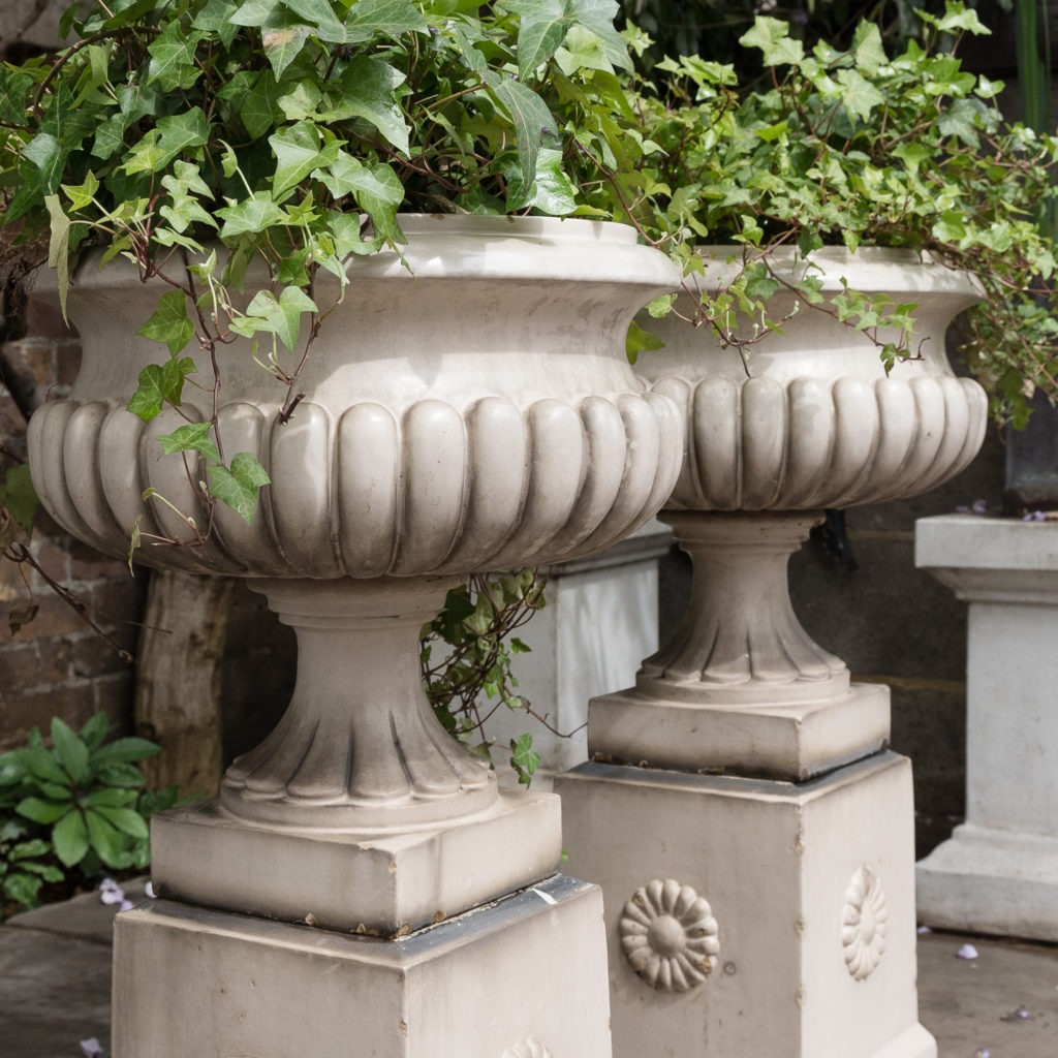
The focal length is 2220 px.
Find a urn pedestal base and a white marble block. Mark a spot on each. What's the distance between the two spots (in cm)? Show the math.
Urn pedestal base: pixel (354, 867), depth ≈ 190.4 cm
White marble block: pixel (584, 646), depth ≈ 322.2 cm
Difference in the image plane ≈ 25.9 cm
Depth difference = 322.2 - 190.4 = 131.8 cm
Total distance = sqrt(difference in the image plane^2 + depth difference^2) = sqrt(25.9^2 + 131.8^2) = 134.3 cm
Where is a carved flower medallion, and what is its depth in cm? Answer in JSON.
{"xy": [670, 935], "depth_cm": 242.8}
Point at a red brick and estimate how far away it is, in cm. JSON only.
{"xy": [47, 617], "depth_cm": 339.2}
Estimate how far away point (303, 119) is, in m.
1.76
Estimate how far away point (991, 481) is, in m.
3.51
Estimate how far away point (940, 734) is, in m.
3.65
